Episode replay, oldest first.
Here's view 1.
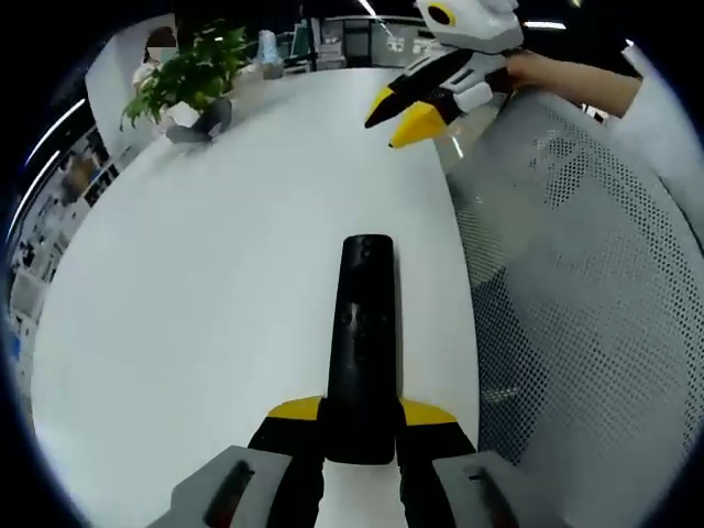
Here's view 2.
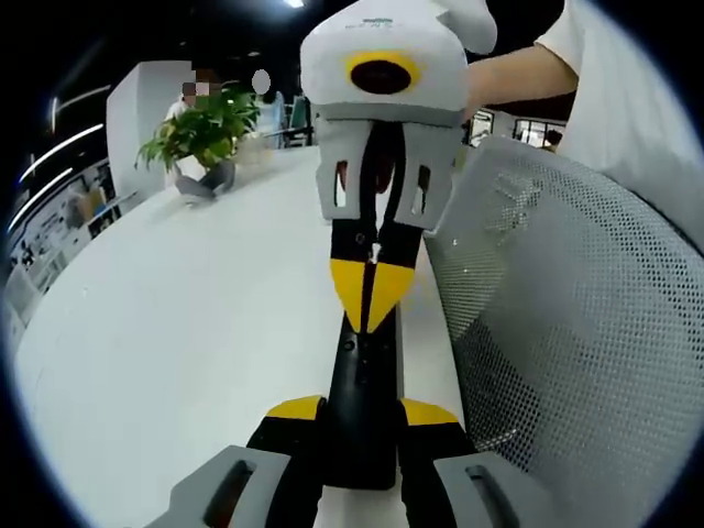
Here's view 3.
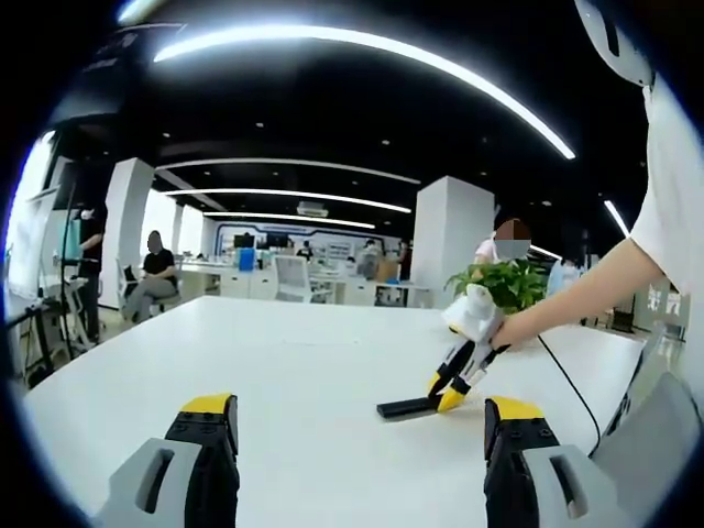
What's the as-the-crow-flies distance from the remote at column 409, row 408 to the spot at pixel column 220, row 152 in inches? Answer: 154.1 inches
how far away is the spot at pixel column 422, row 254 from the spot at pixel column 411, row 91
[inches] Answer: 97.0 inches
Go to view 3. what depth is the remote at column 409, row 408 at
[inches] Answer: 12.8 inches
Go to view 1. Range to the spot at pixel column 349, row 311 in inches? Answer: 5.0 inches
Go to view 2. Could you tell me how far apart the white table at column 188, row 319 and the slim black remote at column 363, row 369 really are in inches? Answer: 6.8 inches
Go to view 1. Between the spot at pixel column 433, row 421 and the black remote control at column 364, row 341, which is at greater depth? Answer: the black remote control at column 364, row 341
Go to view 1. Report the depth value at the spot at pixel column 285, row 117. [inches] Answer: 15.0 inches
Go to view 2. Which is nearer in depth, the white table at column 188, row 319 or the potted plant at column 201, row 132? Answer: the white table
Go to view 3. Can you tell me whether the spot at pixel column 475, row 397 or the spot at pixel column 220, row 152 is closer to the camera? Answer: the spot at pixel column 475, row 397
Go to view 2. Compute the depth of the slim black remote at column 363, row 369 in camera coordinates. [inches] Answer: 5.2 inches
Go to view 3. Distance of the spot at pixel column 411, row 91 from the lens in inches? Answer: 61.2 inches
